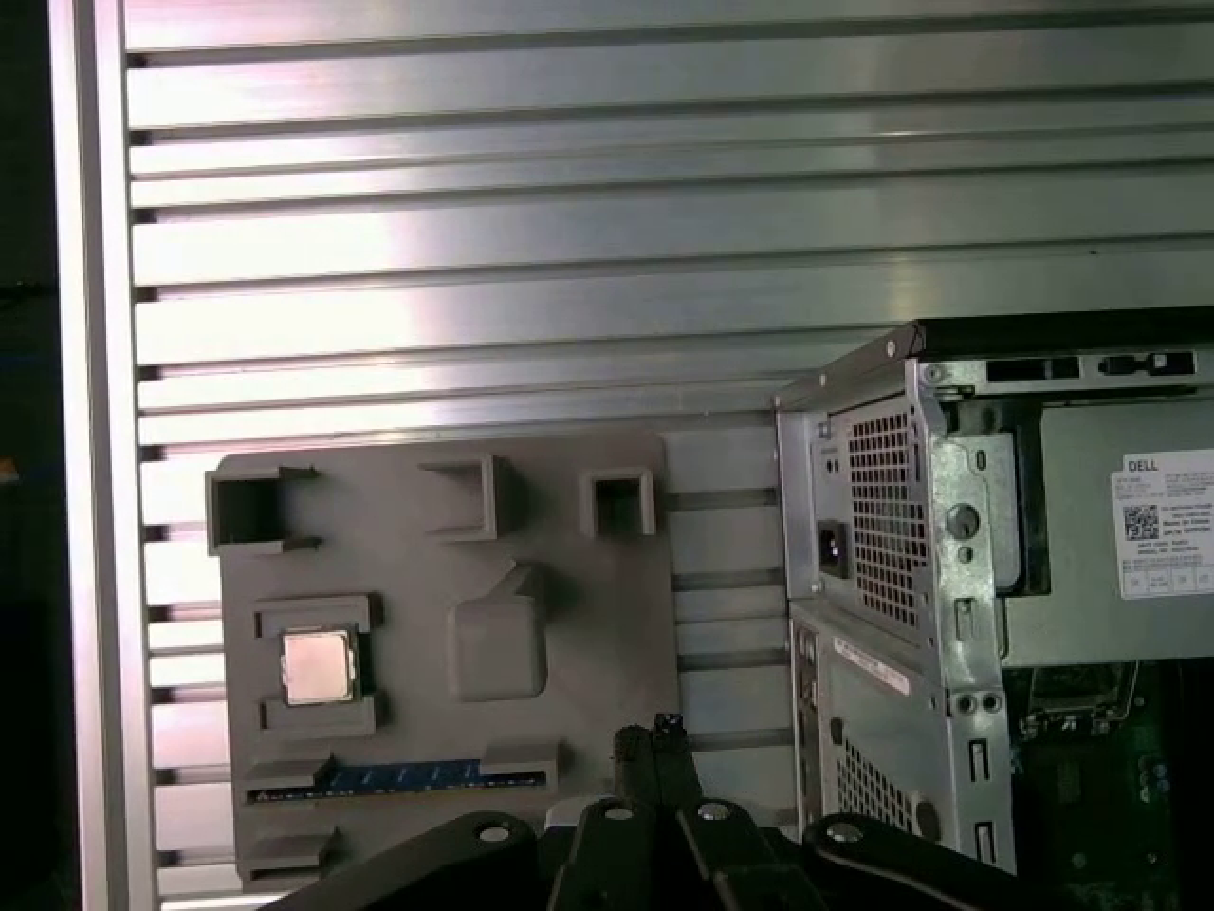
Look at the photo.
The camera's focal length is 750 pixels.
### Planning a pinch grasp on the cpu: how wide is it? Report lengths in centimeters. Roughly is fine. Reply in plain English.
Roughly 4cm.

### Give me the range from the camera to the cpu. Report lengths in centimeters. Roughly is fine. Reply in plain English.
Somewhere near 35cm.

